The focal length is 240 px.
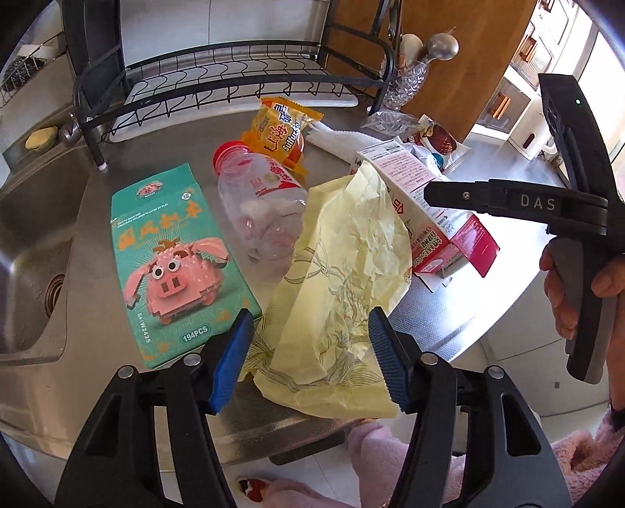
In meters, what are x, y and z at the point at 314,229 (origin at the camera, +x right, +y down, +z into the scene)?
(0.001, -0.011, 0.115)

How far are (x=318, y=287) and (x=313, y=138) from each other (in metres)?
0.227

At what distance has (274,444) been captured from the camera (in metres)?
0.121

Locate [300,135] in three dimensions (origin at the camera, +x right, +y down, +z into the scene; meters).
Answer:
(-0.012, -0.114, 0.216)

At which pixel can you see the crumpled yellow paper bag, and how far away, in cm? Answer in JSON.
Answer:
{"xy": [335, 281], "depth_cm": 12.2}

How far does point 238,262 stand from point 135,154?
217mm

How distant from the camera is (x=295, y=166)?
23.4 centimetres

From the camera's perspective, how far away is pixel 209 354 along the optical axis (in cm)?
7.7

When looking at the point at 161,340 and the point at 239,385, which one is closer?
the point at 161,340

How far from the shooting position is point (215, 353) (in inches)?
3.02

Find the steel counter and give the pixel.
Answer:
(83, 220)

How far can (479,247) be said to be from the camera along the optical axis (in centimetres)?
16.3

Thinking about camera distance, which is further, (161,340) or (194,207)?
(194,207)

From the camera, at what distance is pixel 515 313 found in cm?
81.1

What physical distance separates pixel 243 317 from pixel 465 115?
1.482 ft

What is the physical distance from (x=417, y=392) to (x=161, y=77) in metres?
0.517

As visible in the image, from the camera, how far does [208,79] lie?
279 mm

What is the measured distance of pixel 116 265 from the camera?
12.1cm

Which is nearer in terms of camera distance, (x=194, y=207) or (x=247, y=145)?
(x=194, y=207)
